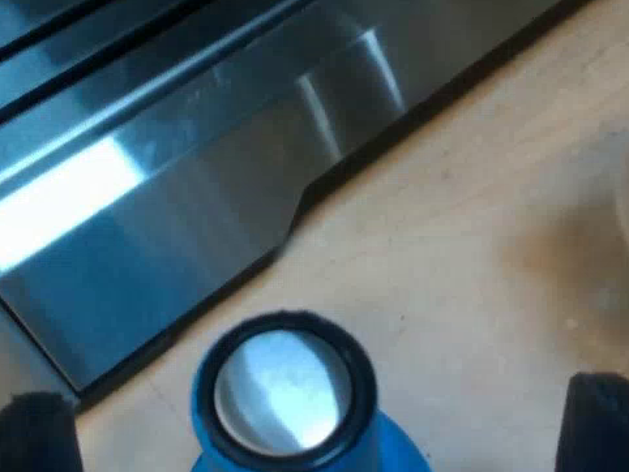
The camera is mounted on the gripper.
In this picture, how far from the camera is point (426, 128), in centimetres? Approximately 22.1 cm
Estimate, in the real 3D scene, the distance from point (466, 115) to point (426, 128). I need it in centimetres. Approximately 1.2 cm
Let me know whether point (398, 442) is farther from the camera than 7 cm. Yes
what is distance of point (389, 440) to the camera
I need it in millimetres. Approximately 153 mm
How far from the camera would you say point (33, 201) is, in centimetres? Approximately 14.2 cm
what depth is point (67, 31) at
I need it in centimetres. Approximately 16.6 cm
